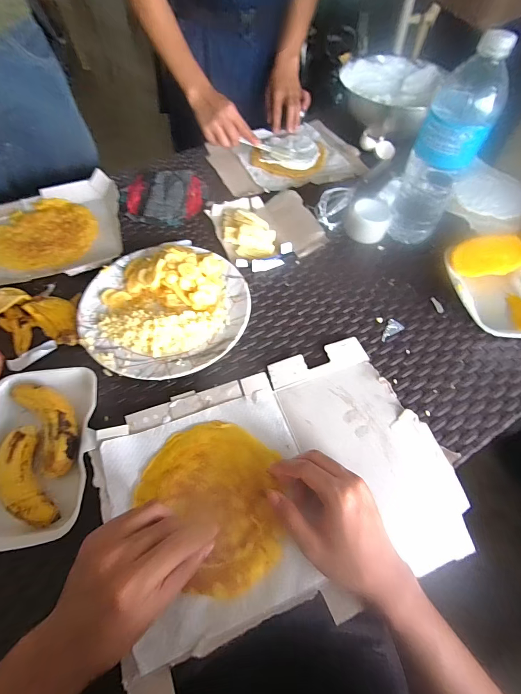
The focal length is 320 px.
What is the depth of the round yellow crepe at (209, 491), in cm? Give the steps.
Endpoints: (211, 421), (211, 597)
Real size ≈ 18.2 cm
Apparent size = 597 - 421 = 176 px
Distance = focal length · real size / apparent size = 320 · 18.2 / 176 = 33.1 cm
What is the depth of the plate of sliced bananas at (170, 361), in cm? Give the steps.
Endpoints: (76, 310), (251, 310)
Real size ≈ 23.7 cm
Apparent size = 251 - 76 = 175 px
Distance = focal length · real size / apparent size = 320 · 23.7 / 175 = 43.3 cm
